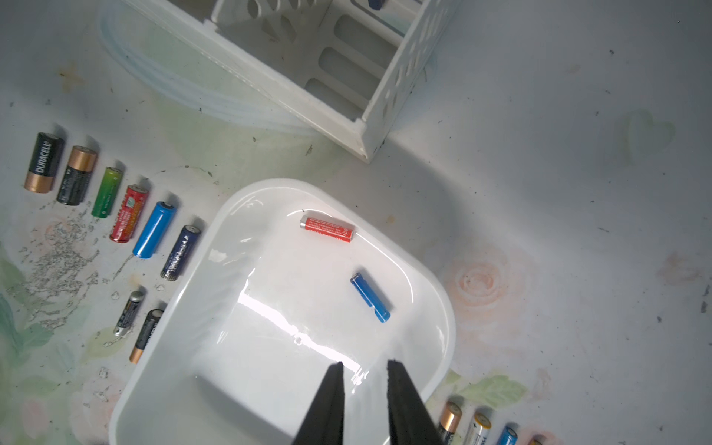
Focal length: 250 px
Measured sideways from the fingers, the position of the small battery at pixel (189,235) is 148 mm to the left.
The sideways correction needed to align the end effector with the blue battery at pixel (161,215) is 170 mm to the left.
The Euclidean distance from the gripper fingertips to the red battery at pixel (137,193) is 239 mm.
